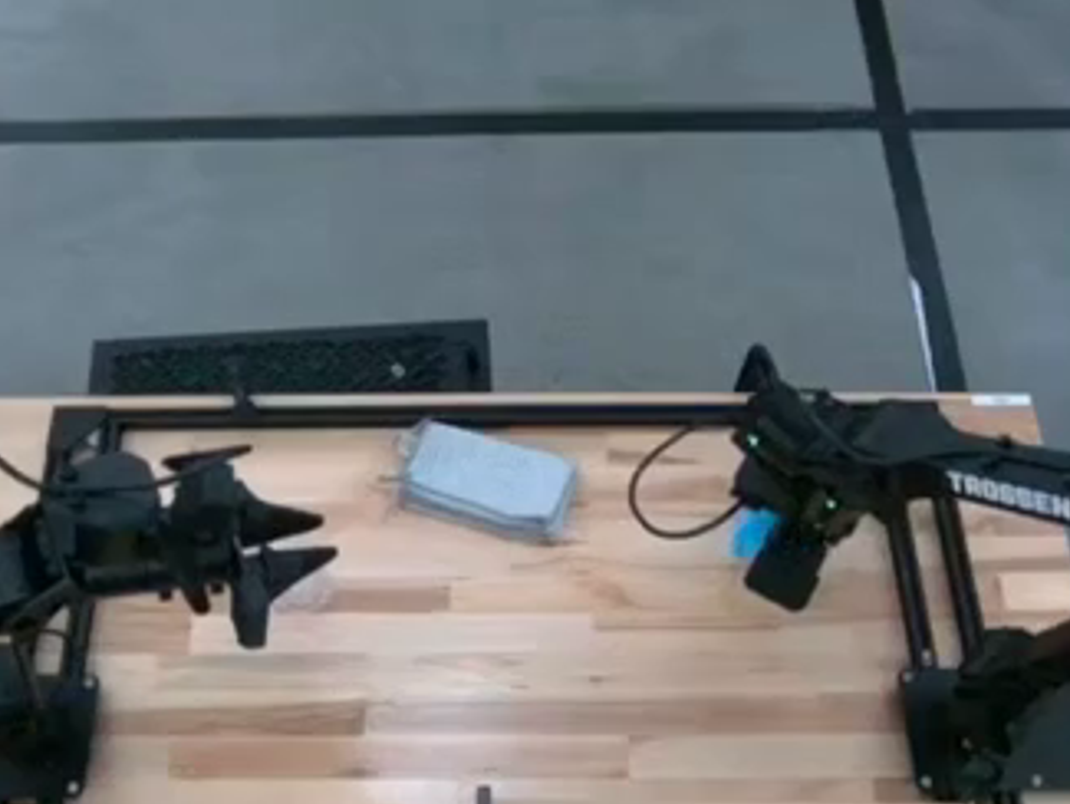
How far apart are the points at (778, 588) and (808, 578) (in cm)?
2.9
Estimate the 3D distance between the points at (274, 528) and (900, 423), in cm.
51.8
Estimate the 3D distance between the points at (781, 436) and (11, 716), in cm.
70.3
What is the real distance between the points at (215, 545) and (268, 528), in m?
0.084
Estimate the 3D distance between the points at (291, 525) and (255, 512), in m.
0.036
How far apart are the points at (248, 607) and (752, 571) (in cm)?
46.5
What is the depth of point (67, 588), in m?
0.770
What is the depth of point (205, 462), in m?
0.812
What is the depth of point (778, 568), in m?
0.971
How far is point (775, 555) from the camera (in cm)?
97.4
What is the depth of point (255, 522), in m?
0.896
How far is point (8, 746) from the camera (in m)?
0.935
